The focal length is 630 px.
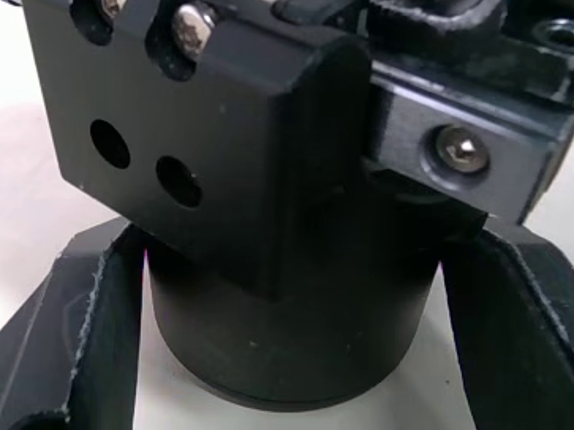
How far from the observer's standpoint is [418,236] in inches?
3.02

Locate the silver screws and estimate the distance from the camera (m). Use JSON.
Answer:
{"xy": [193, 30], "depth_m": 0.057}

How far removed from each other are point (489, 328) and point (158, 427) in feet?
0.17

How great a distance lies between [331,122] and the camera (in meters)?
0.06

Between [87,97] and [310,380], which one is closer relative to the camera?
[87,97]

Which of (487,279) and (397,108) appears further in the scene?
(487,279)

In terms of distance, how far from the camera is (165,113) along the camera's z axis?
0.06m

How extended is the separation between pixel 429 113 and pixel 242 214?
2.0 centimetres

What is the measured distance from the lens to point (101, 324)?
6.6cm

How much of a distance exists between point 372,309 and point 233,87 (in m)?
0.04

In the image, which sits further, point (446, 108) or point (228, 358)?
point (228, 358)

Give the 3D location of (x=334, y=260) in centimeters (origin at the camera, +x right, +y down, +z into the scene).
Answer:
(0.5, 0.5, 7.0)

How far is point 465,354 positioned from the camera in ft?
0.28

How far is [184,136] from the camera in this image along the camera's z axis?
61 mm

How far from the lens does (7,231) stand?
11.6 cm

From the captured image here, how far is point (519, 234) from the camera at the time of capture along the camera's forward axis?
0.08 meters

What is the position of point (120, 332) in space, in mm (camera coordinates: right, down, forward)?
(-20, 14, 74)
